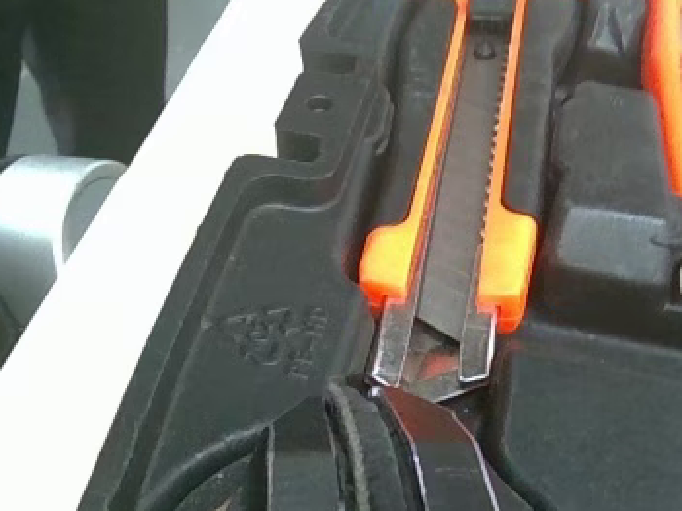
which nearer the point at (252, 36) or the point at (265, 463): the point at (265, 463)
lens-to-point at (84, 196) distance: 33 centimetres
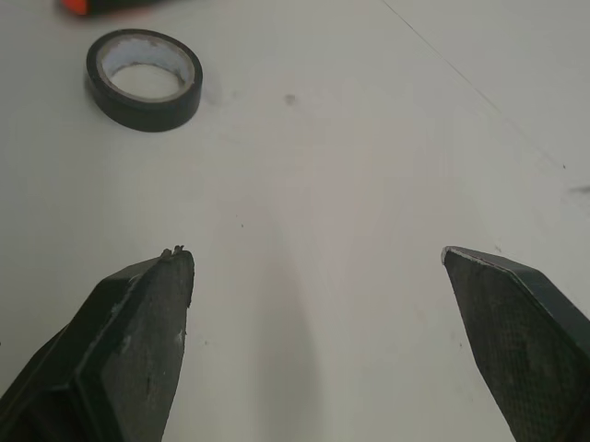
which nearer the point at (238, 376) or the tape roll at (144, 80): the point at (238, 376)
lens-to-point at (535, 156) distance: 25 centimetres
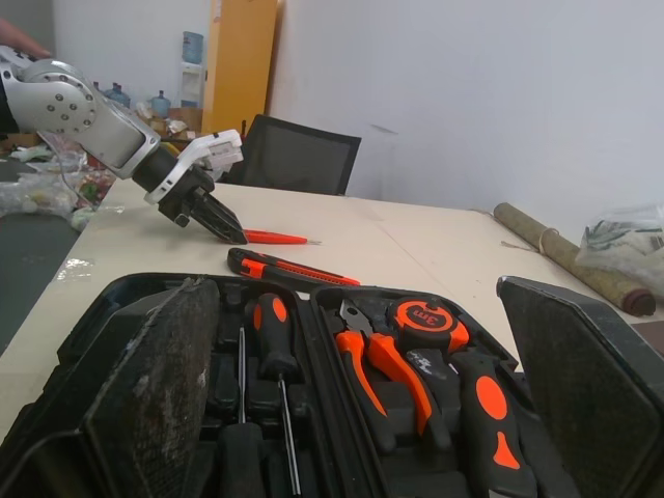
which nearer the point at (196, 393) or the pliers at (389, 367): the point at (196, 393)
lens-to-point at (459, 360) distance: 29 centimetres
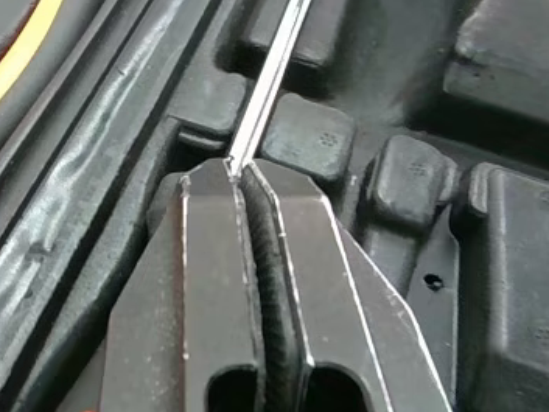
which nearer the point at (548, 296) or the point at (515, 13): the point at (548, 296)
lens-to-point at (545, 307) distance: 11 centimetres
